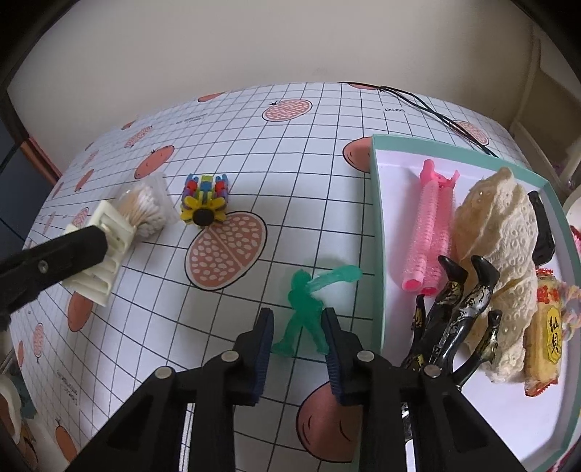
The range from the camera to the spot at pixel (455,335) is seven centimetres.
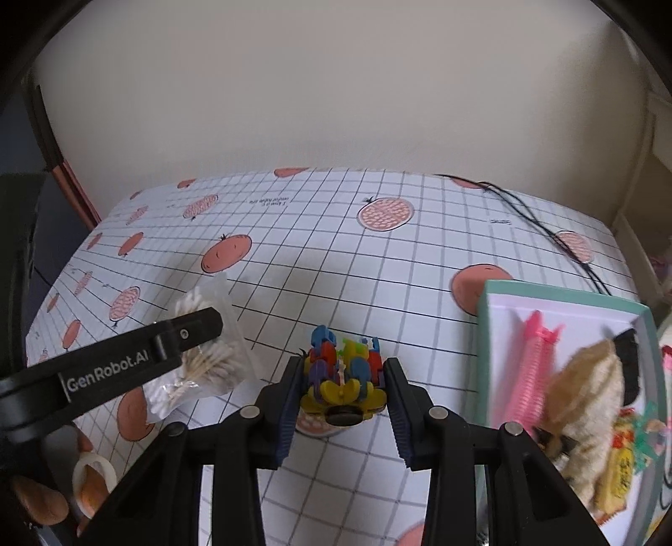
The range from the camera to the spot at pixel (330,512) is thirteen centimetres.
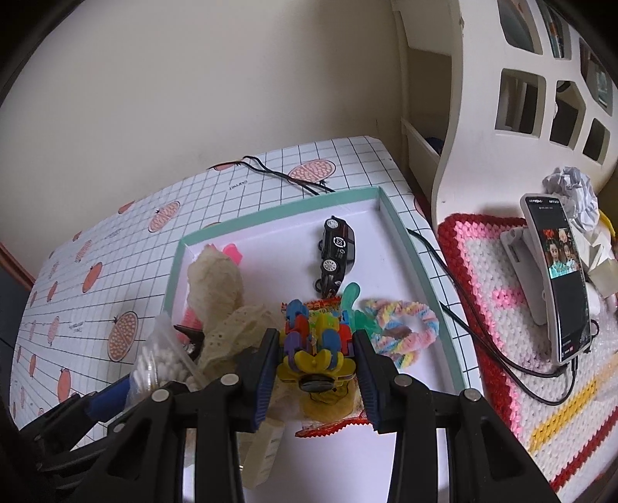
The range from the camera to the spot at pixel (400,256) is twenty centimetres.
